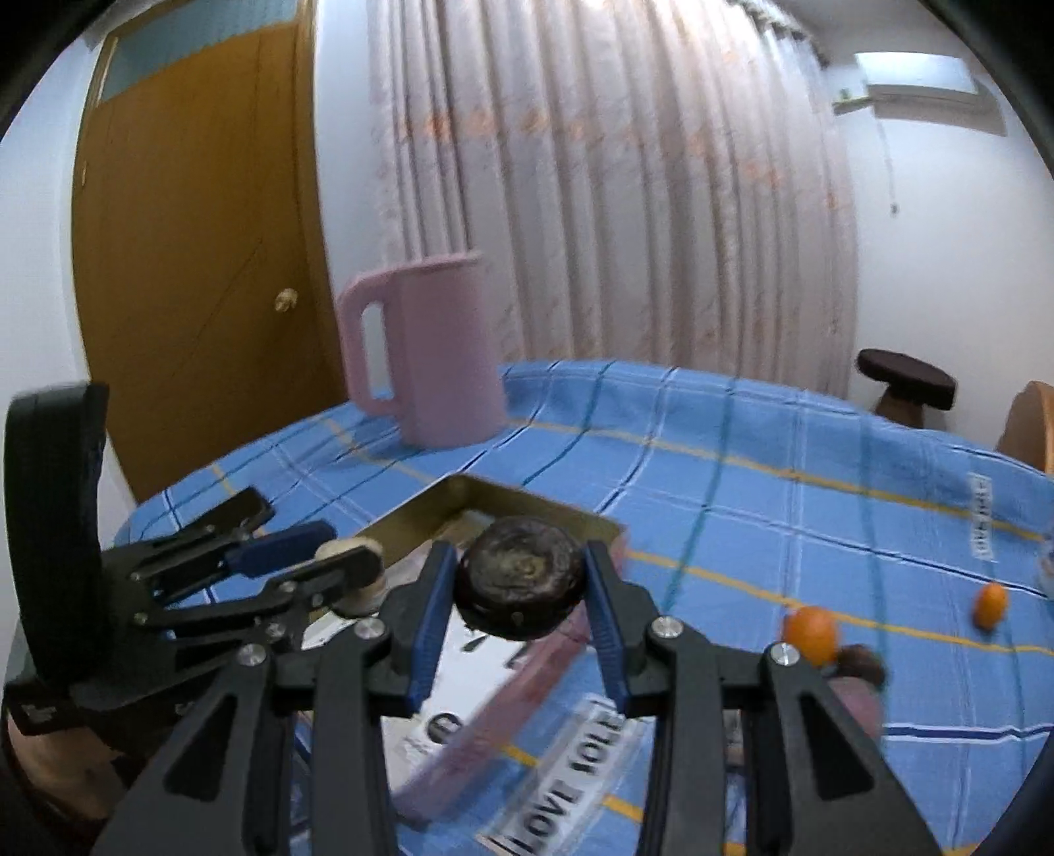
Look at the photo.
For a two-finger grasp, how wide is the round dark fruit located at (521, 577)? Round it.
Answer:
4 cm
